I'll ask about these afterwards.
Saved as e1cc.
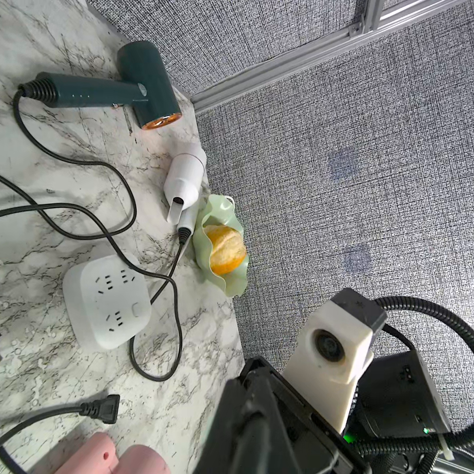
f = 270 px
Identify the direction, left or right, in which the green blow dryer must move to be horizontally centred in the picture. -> Right
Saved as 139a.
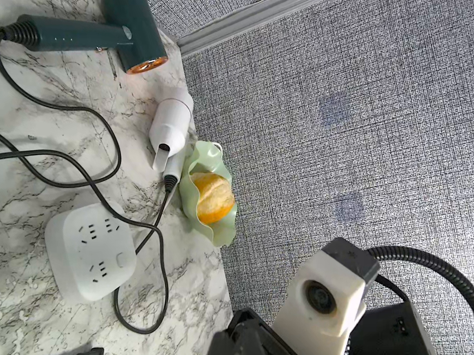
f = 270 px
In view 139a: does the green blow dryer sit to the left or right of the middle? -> Left
